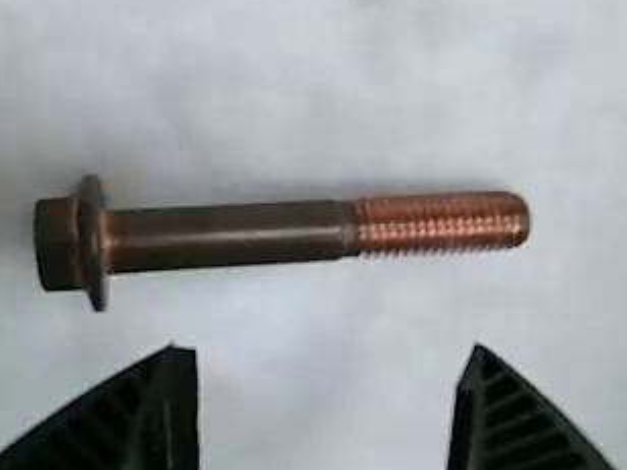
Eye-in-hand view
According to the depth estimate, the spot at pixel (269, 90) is 5.7 in from the camera.
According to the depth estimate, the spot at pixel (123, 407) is 4.7 in from the camera.
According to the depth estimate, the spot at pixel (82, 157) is 5.8 in from the camera.
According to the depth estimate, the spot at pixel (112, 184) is 5.9 in from the camera.
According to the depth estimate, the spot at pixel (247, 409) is 7.1 in from the camera.
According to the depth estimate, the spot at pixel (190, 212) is 5.7 in from the camera.
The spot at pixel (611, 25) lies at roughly 5.8 in from the camera.
